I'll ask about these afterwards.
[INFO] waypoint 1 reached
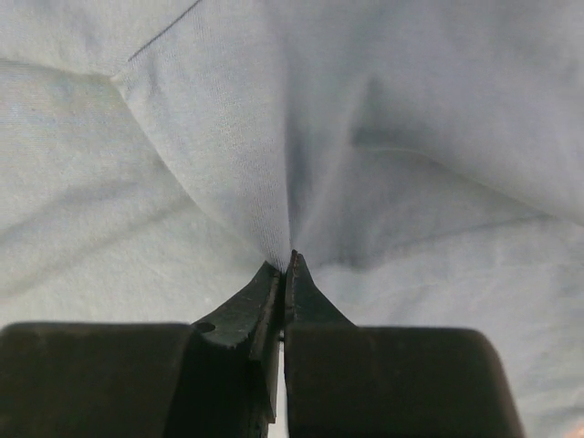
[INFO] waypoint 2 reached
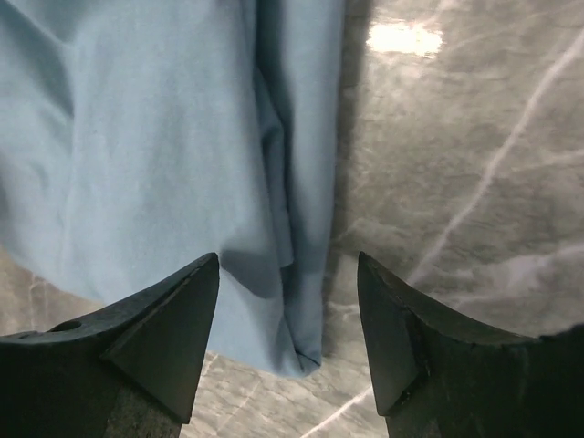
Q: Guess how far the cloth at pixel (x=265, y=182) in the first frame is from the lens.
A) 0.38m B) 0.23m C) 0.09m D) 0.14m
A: D
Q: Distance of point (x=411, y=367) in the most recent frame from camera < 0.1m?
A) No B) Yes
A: B
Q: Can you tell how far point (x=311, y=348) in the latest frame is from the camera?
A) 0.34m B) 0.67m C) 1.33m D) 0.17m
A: D
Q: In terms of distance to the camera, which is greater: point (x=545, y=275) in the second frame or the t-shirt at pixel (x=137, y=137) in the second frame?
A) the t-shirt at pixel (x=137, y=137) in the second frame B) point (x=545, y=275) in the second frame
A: A
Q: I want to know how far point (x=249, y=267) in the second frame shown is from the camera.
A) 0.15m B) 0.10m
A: A
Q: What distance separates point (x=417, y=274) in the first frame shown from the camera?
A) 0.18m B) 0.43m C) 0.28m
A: A
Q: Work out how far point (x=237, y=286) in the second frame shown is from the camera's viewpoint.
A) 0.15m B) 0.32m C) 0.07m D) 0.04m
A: A
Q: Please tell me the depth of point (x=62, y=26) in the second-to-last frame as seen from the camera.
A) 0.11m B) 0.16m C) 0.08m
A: A
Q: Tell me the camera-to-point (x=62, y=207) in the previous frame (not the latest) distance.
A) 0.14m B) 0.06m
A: A
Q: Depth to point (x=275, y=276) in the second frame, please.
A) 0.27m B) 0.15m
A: B
